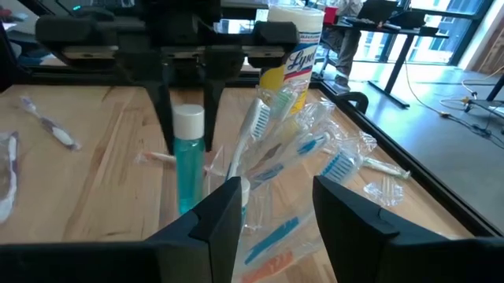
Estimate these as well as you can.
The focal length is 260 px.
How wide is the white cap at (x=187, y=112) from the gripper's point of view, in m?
Close to 0.02 m.
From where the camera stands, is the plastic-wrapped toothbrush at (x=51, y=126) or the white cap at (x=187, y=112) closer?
Looks like the white cap.
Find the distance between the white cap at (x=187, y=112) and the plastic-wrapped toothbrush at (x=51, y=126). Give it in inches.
15 in or so.
